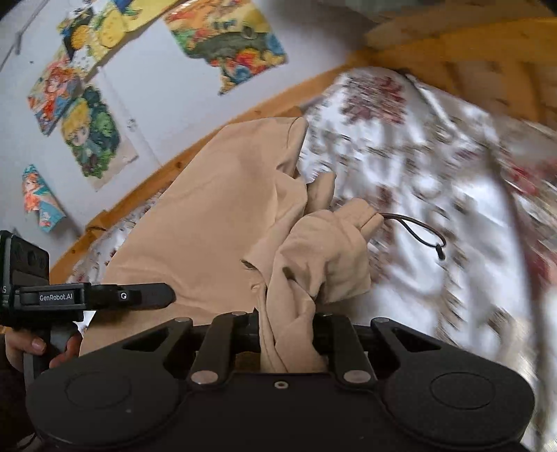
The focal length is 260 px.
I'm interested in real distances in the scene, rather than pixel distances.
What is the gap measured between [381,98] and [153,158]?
2.391 ft

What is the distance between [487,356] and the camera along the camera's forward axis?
0.125 meters

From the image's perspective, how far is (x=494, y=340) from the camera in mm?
127

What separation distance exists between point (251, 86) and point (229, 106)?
3.66 inches

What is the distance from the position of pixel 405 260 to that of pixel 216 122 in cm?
71.4

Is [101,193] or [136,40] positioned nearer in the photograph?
[136,40]

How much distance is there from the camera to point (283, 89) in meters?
0.694

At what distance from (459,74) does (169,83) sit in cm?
78.9

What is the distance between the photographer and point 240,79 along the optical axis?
2.219 ft

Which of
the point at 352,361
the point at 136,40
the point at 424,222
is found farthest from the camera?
the point at 136,40

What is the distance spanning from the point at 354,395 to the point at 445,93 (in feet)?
1.608

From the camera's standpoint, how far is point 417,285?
0.722 feet

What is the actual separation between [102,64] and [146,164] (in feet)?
1.433

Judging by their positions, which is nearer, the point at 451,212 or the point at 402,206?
the point at 451,212

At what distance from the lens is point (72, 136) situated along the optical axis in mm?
700

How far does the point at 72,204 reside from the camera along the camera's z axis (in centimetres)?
83.8

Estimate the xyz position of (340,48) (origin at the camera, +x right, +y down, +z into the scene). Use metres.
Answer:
(0.179, -0.588, 0.620)

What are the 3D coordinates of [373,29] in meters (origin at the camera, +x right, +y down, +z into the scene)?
(0.243, -0.560, 0.488)

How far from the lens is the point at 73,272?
2.085ft

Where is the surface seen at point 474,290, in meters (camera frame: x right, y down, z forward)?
(0.157, 0.040, 0.167)

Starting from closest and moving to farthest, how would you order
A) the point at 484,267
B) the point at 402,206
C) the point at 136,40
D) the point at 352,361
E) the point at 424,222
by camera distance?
1. the point at 352,361
2. the point at 484,267
3. the point at 424,222
4. the point at 402,206
5. the point at 136,40

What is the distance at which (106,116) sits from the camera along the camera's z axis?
2.257 ft

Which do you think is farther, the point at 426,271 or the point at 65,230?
the point at 65,230
